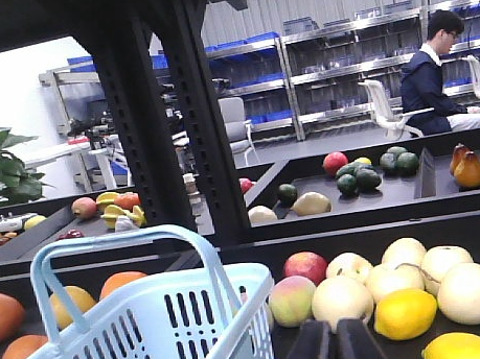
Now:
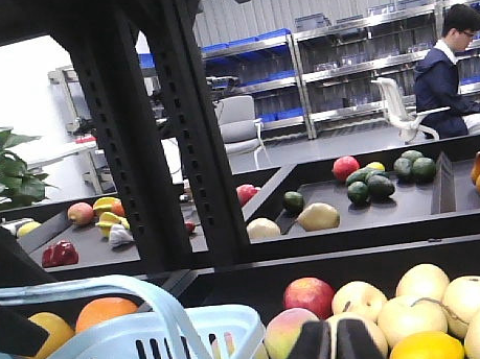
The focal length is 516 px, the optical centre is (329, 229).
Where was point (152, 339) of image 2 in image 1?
[178, 294]
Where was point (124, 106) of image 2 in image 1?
[139, 103]
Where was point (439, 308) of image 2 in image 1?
[417, 271]
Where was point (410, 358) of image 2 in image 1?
[392, 308]
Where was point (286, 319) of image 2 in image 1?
[286, 284]
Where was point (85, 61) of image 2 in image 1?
[105, 62]
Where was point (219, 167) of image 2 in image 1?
[224, 158]
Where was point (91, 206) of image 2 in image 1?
[94, 200]
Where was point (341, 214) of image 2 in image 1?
[332, 202]
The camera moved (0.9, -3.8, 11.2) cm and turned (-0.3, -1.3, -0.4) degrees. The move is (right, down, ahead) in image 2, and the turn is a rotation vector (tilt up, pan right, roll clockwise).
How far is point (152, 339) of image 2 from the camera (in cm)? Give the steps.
In image 1: (178, 294)
Lens distortion: small
Without the rotation = (178, 294) rotated by (0.3, 1.3, 0.4) degrees = (190, 290)
Shift in y = 290 - 339 = -49 px
Pixels from centre = 290 - 229 = 61 px
Depth = (focal length * move down - pixels from centre * move ahead) / shift = (516 * (-3.8) - 61 * 11.2) / (-49) = (-1960.8 - 683.2) / (-49) = -2644 / (-49) = 54.0 cm
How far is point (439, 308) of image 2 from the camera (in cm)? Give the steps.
In image 1: (417, 271)
Lens distortion: small
Without the rotation = (417, 271) rotated by (0.3, 1.3, 0.4) degrees = (429, 269)
Shift in y = 269 - 308 = -39 px
Pixels from centre = 269 - 229 = 40 px
Depth = (focal length * move down - pixels from centre * move ahead) / shift = (516 * (-3.8) - 40 * 11.2) / (-39) = (-1960.8 - 448) / (-39) = -2408.8 / (-39) = 61.8 cm
